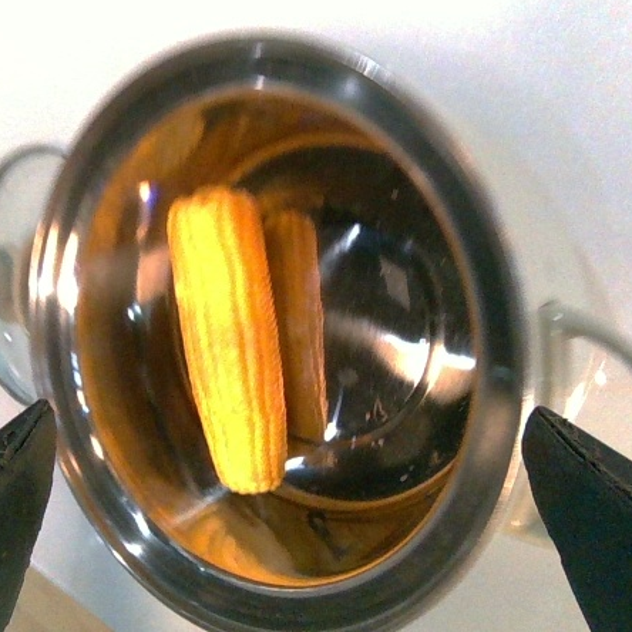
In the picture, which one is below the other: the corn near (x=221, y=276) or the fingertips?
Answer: The fingertips appear below the corn near (x=221, y=276) in the picture.
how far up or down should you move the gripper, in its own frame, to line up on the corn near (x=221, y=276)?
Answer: Shift 1.7 in down.
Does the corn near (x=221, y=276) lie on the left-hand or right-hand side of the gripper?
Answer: Left, that's it.
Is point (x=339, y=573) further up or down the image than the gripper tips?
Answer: In the image, point (x=339, y=573) appears further down.
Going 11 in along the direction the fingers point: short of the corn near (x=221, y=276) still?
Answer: No
